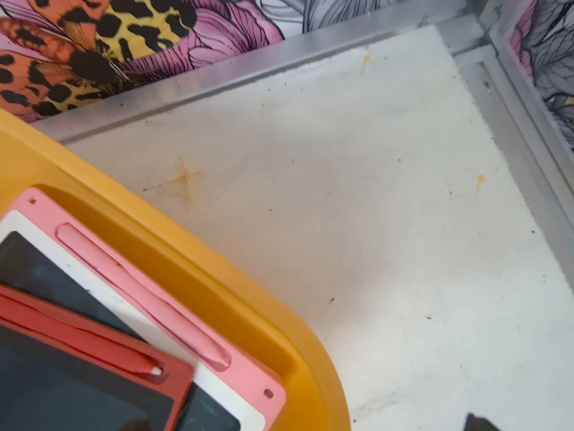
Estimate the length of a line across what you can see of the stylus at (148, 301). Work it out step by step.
True size ≈ 12.7 cm
Opposite edges: (57, 227), (228, 366)
Size in pixels = √((228 - 57)² + (366 - 227)²) = 220 px
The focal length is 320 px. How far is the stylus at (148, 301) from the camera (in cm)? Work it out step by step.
Depth = focal length × true size / size in pixels = 320 × 12.7 / 220 = 18.5 cm
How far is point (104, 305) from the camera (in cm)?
17.9
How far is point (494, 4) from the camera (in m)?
0.266
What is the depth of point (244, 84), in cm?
24.1
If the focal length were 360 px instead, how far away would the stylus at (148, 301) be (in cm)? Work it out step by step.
Depth = focal length × true size / size in pixels = 360 × 12.7 / 220 = 20.8 cm
